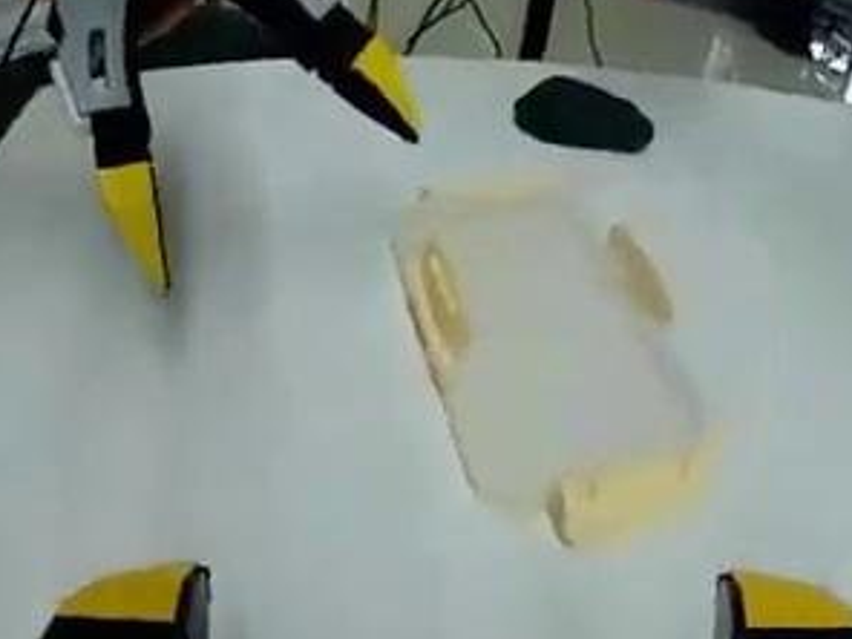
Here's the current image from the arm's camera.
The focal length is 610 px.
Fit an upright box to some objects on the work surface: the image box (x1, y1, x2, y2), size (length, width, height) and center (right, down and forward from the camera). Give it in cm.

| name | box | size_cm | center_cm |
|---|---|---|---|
| beige plastic tray | [394, 190, 705, 544] | [20.1, 12.1, 2.9] | [5.6, -0.5, 26.3] |

